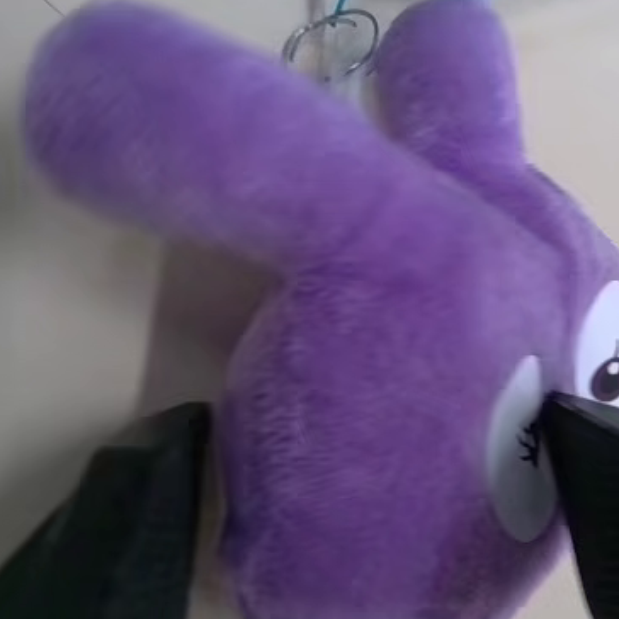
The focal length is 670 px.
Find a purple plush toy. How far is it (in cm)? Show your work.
Pixel: (352, 346)
Opposite edges: (259, 53), (515, 609)
Apparent span = sqrt((515 - 259)**2 + (609 - 53)**2) = 612 px
True span ~ 8.4 cm
Depth = focal length * true span / apparent span = 670 * 8.4 / 612 = 9.2 cm
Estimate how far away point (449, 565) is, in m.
0.089
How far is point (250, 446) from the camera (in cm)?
8.5
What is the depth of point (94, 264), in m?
0.107
